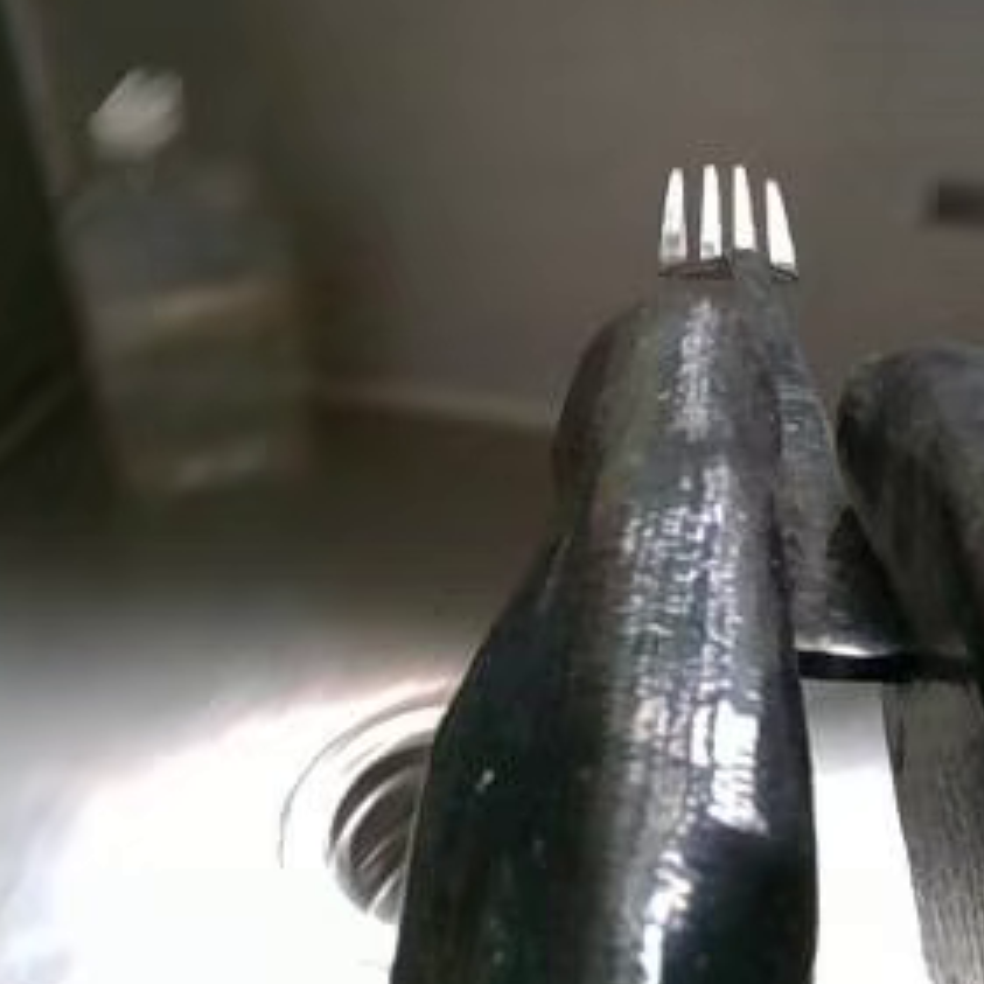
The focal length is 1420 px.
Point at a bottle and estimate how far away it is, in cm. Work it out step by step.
Location: (176, 250)
Edge pixels: (148, 73), (219, 483)
Apparent size = √((219 − 148)² + (483 − 73)²) = 416 px
Real size ≈ 16.5 cm
Depth = focal length × real size / apparent size = 1420 × 16.5 / 416 = 56.3 cm
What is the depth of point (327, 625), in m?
0.518
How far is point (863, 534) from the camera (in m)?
0.083
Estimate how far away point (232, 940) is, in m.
0.405
